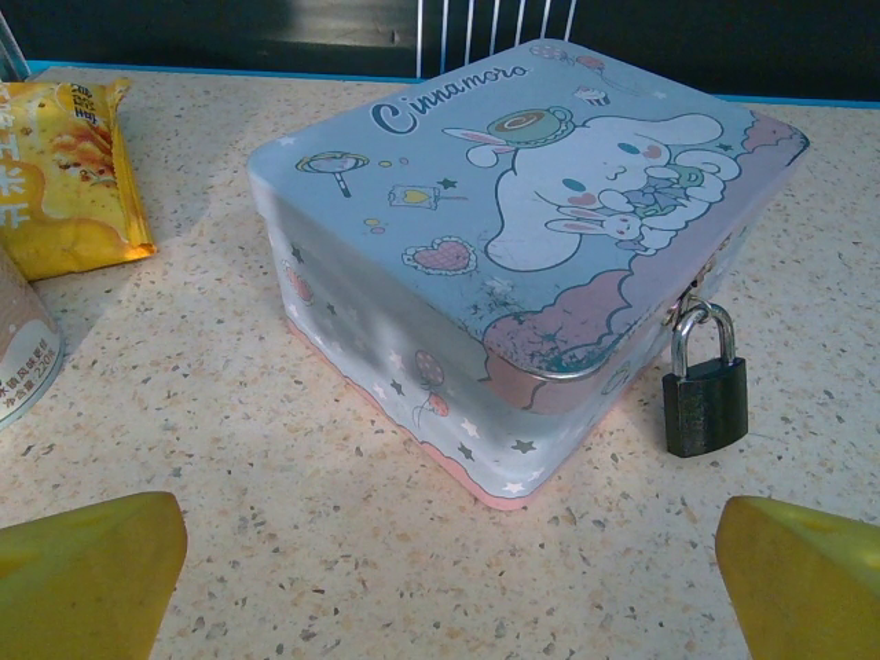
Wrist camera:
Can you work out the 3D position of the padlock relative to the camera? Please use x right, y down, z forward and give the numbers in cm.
(9.0, 1.8, 17.9)
